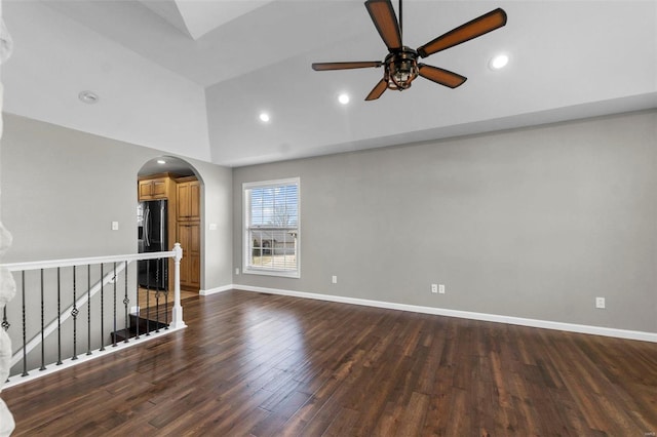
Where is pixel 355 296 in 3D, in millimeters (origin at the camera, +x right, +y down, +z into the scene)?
(450, 1300, 4984)

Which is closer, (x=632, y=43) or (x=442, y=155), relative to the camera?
(x=632, y=43)

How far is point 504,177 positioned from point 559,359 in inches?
87.1

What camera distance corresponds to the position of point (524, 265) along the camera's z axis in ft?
12.9

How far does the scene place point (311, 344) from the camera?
3.37m

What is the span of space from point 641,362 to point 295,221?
4.73 meters

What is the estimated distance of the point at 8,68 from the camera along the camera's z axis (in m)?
2.95

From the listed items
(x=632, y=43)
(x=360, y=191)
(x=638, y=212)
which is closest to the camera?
(x=632, y=43)

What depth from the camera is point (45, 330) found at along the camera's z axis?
140 inches

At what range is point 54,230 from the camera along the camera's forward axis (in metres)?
3.64

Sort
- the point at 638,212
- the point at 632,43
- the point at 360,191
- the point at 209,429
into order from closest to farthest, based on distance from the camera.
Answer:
the point at 209,429 → the point at 632,43 → the point at 638,212 → the point at 360,191

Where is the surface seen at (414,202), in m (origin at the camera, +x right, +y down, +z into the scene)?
(1.30, -0.24, 4.58)

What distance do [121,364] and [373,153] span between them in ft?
13.7

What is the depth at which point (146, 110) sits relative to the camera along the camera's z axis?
411 centimetres

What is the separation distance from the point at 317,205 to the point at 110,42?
3.45 metres

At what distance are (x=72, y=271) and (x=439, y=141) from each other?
5.20m

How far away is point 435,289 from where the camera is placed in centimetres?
441

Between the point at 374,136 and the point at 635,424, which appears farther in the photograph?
the point at 374,136

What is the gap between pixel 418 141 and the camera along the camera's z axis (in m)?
4.53

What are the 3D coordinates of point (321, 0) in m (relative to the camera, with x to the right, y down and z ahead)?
(-0.06, -1.92, 2.65)

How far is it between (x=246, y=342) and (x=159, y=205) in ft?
13.6

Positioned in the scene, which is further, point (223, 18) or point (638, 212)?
point (638, 212)

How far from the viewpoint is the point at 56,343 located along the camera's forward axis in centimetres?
370
